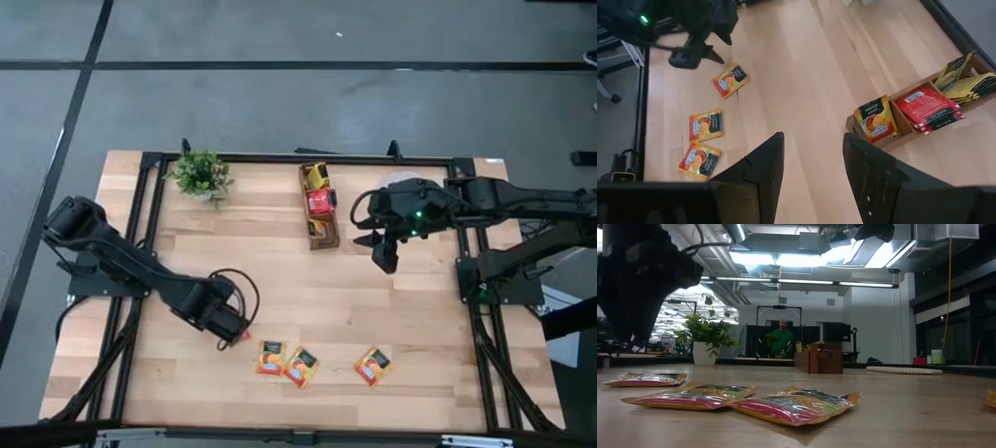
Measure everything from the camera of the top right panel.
**Question:** how much further does the gripper need to advance to be level with the box near (908, 121)
Answer in millimetres.
**Answer:** 213

**Question:** Left or right: which way must the jaws travel to line up with the box near (908, 121)?
**Answer:** right

